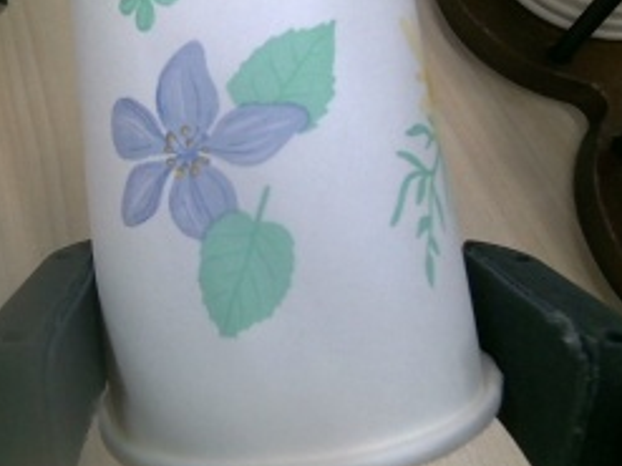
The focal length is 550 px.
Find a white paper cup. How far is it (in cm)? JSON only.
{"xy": [305, 379], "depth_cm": 5.5}
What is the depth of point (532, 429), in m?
0.069
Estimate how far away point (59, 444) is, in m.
0.062
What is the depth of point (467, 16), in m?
0.189
